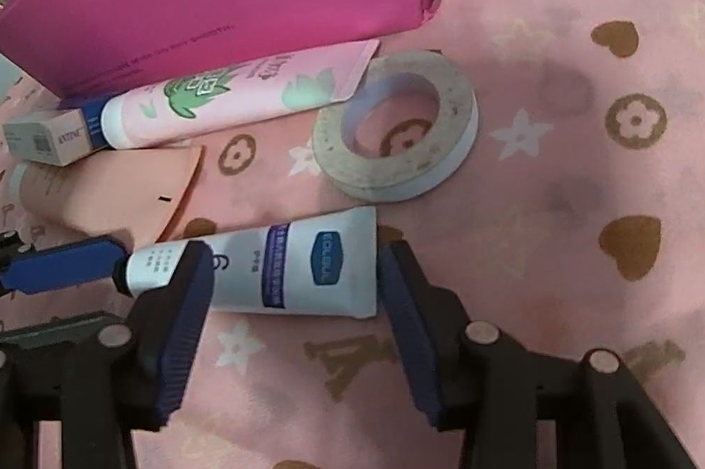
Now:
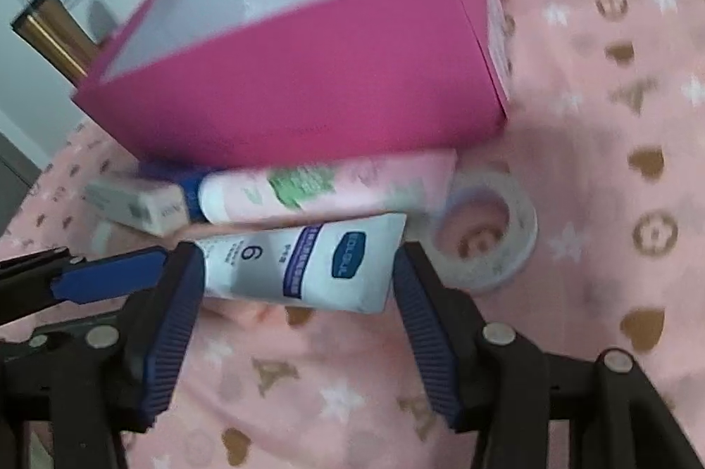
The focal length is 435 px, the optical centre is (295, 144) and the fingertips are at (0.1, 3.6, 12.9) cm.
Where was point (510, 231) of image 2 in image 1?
[440, 120]
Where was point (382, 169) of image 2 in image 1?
[286, 63]
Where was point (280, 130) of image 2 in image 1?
[183, 38]
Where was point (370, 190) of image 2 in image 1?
[270, 85]
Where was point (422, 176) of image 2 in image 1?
[333, 66]
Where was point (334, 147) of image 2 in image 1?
[239, 49]
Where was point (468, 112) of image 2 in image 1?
out of view
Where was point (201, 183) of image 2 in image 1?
[104, 106]
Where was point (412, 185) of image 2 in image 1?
[320, 78]
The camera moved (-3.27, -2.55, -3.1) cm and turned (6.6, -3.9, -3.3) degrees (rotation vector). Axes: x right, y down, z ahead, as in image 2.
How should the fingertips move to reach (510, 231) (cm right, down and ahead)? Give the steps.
In image 1: (440, 120)
Lens distortion: too large to triangulate
Depth by eye: about 16.1 cm
Right of the camera: about 8.9 cm
Down from the camera: about 3.6 cm
Offset = (right, down, depth) - fingertips = (8.9, 3.6, 16.1) - (0.1, 3.6, 12.9) = (8.8, 0.0, 3.2) cm
Is that point where the fingertips would close? no
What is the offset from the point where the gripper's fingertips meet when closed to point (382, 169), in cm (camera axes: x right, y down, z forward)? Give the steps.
In image 1: (286, 63)
Lens distortion: small
Corrected for the turn = (286, 63) rotated by (-6.6, 3.9, 3.3) degrees = (319, 114)
Parallax in x = 319 - 382 = -63 px
Pixels from centre = 319 - 295 = 24 px
Depth = (focal length * move right - pixels from centre * move ahead) / parallax = (435 * (-3.27) - 24 * (-3.1)) / (-63) = (-1422.45 - (-74.4)) / (-63) = -1348.05 / (-63) = 21.4 cm
Right of the camera = (x - centre x) * depth / focal length = (382 - 295) * 21.4 / 435 = 4.3 cm
Down from the camera = (y - centre y) * depth / focal length = (169 - 144) * 21.4 / 435 = 1.2 cm
Offset = (right, down, depth) - fingertips = (4.3, 1.2, 21.4) - (0.1, 3.6, 12.9) = (4.2, -2.4, 8.5) cm
Is that point where the fingertips would close? no
